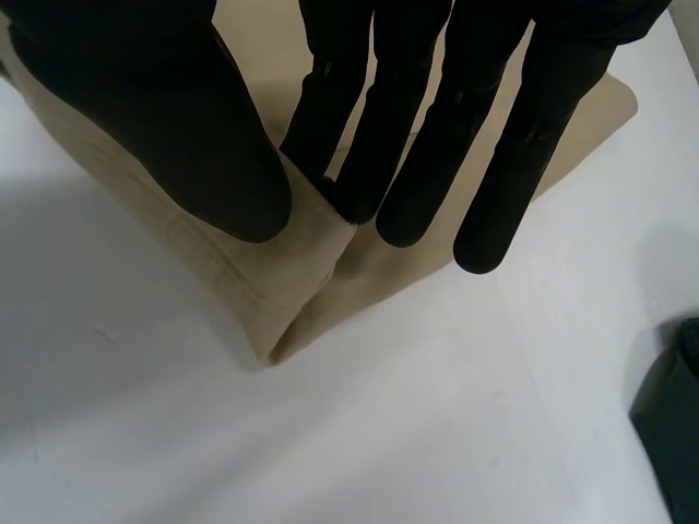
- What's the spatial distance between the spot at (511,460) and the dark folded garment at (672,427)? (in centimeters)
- That's roughly 15.0 centimeters.
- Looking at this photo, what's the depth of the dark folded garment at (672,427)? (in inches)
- Somewhere near 11.5 inches.
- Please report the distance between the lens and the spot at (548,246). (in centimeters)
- Close to 29.3 centimeters.
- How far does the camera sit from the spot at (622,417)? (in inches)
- I'd say 11.4 inches.
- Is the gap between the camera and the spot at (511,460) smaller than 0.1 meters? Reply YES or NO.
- NO
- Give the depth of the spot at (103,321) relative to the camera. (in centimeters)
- It's about 15.0 centimeters away.
